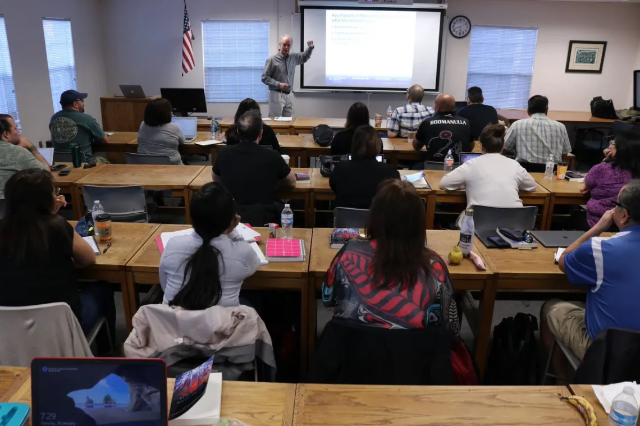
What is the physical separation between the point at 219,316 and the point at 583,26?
8.97 meters

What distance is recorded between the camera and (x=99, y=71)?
877 centimetres

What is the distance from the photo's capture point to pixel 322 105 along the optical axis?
9.04 meters

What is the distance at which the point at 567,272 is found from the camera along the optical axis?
2277 mm

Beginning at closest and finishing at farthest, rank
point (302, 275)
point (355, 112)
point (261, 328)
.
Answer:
point (261, 328), point (302, 275), point (355, 112)

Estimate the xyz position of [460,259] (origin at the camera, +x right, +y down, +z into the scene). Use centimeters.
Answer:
(71, 23, 260)

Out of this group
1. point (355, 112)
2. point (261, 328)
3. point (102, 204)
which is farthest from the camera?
point (355, 112)

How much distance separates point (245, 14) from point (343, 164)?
600 centimetres

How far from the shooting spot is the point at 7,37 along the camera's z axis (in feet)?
20.6

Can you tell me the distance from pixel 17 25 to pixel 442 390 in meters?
7.03

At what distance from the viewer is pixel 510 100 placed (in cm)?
914

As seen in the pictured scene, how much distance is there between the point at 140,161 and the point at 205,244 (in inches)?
119

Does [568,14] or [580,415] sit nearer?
[580,415]

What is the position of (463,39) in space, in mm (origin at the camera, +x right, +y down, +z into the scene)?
(2418, -2934, 8664)

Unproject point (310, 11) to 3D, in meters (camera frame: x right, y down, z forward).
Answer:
(-0.15, -3.27, 8.34)

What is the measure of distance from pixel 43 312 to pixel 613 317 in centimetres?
226

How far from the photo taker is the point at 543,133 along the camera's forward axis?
4953 mm

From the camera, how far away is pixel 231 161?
3.52 meters

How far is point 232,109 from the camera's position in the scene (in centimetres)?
915

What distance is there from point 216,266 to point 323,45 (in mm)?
7157

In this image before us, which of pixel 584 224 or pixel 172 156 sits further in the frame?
pixel 172 156

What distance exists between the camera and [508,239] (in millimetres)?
2852

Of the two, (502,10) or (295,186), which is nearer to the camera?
(295,186)
